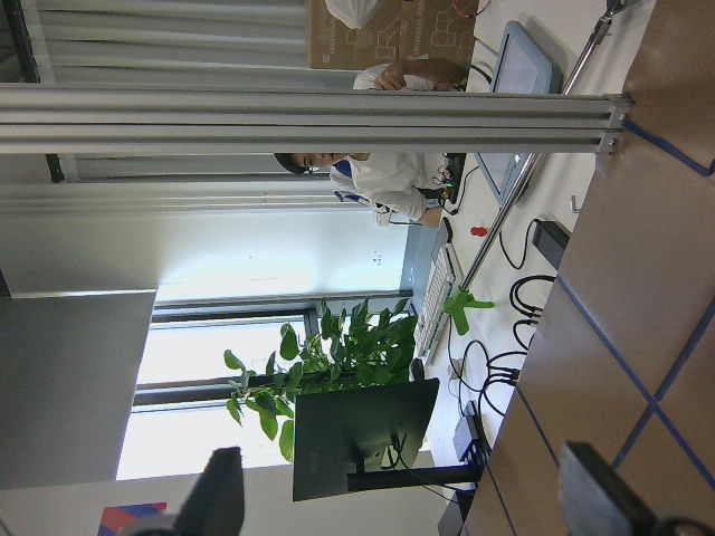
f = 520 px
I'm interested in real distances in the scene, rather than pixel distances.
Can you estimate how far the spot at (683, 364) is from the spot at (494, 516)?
About 631 millimeters.
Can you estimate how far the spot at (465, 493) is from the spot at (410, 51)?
About 2365 millimeters.
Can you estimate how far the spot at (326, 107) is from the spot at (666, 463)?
About 533 millimeters.
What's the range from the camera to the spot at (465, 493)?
Somewhere near 1236 millimeters.
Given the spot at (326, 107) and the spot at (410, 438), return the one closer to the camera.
The spot at (326, 107) is closer.
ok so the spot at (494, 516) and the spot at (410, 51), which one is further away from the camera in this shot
The spot at (410, 51), I'd say.
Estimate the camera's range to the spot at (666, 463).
568 millimeters.
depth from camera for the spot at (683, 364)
About 540 millimeters.
